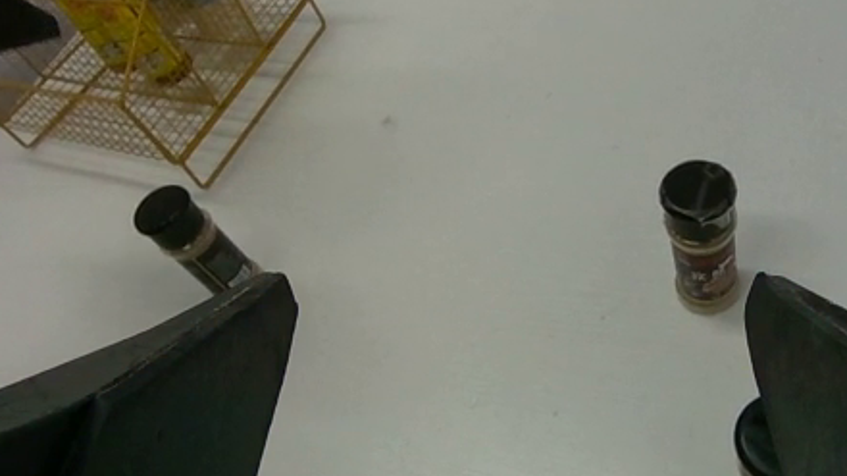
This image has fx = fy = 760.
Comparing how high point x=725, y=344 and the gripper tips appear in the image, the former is lower.
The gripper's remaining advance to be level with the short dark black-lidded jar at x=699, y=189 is 0.178 metres.
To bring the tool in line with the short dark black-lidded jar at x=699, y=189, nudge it right.
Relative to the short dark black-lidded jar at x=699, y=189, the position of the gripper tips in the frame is lower.
